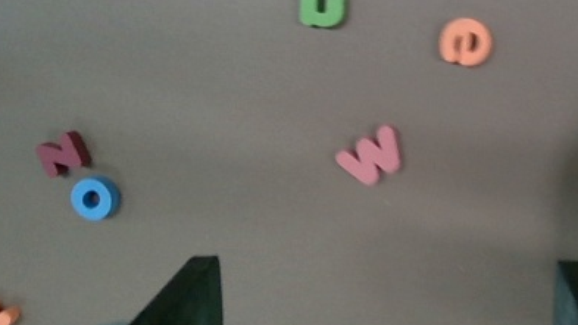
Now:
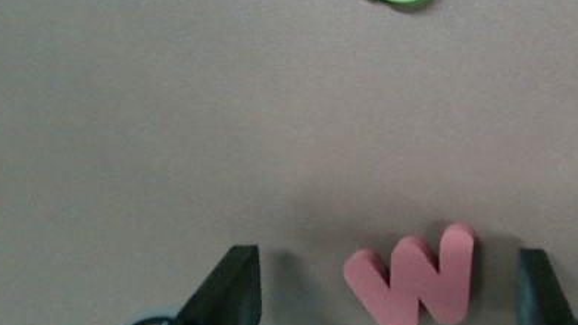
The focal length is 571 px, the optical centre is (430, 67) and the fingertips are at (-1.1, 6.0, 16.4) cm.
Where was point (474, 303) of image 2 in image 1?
[402, 158]
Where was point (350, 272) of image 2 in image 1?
[340, 160]
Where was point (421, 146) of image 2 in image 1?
[357, 91]
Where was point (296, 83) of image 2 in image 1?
[288, 76]
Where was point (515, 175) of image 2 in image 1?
[404, 93]
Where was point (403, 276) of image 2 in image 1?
[364, 155]
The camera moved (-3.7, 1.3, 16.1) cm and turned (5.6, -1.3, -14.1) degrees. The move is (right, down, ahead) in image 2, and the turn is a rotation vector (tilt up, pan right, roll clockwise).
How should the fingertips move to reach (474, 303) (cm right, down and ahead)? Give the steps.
Same point in image 1: (402, 158)
Lens distortion: small
Without the rotation = (402, 158) rotated by (-5.6, 1.3, 14.1) degrees = (386, 207)
Disparity in y = 207 − 303 = -96 px
Pixels from centre = 207 − 67 = 140 px
Depth = (focal length × move down − pixels from centre × move ahead) / disparity = (571 × 1.3 − 140 × 16.1) / (-96) = (742.3 − 2254) / (-96) = -1511.7 / (-96) = 15.7 cm
Right of the camera = (x − centre x) × depth / focal length = (474 − 430) × 15.7 / 571 = 1.2 cm
Down from the camera = (y − centre y) × depth / focal length = (303 − 67) × 15.7 / 571 = 6.5 cm
From the fingertips = (right, down, depth) − fingertips = (1.2, 6.5, 15.7) − (-1.1, 6.0, 16.4) = (2.3, 0.5, -0.7) cm
Is that point where the fingertips would close? maybe
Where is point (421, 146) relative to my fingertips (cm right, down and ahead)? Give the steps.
Same point in image 1: (357, 91)
Lens distortion: small
Without the rotation = (357, 91) rotated by (-5.6, 1.3, 14.1) degrees = (359, 130)
Disparity in x = 359 − 421 = -62 px
Pixels from centre = 359 − 430 = -71 px
Depth = (focal length × move right − pixels from centre × move ahead) / disparity = (571 × (-3.7) − (-71) × 16.1) / (-62) = (-2112.7 − (-1143.1)) / (-62) = -969.6 / (-62) = 15.6 cm
Right of the camera = (x − centre x) × depth / focal length = (421 − 430) × 15.6 / 571 = -0.2 cm
Down from the camera = (y − centre y) × depth / focal length = (146 − 67) × 15.6 / 571 = 2.2 cm
From the fingertips = (right, down, depth) − fingertips = (-0.2, 2.2, 15.6) − (-1.1, 6.0, 16.4) = (0.9, -3.8, -0.8) cm
Is that point where the fingertips would close? no
